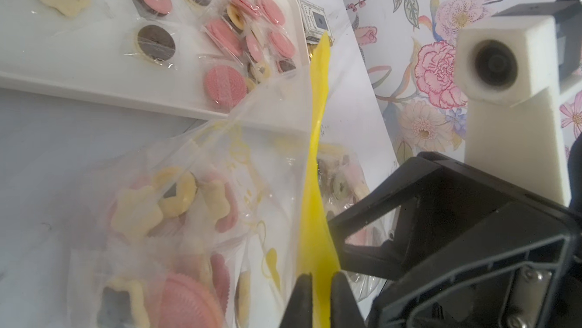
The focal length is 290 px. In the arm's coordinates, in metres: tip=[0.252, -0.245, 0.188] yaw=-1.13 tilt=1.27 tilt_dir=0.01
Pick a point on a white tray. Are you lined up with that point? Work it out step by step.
White tray: pixel (90, 81)
Going straight down, the gripper lands at: (96, 311)
Offset right in the image: about -0.056 m
Offset up in the image: about 0.132 m
Image right, in the arm's axes = (cos(yaw), sin(yaw)) = (cos(-1.13), sin(-1.13)) = (0.427, -0.904)
Image up, in the arm's axes = (-sin(yaw), cos(yaw)) = (0.904, 0.427)
Move = offset right * image right + offset up * image up = -0.056 * (0.427, -0.904) + 0.132 * (0.904, 0.427) = (0.095, 0.107) m
Target = tip + move = (0.252, -0.245) + (0.095, 0.107) = (0.347, -0.138) m
Distance to move = sqrt(0.095^2 + 0.107^2) = 0.143 m
Lined up (within 0.02 m)? 0.143 >= 0.02, so no
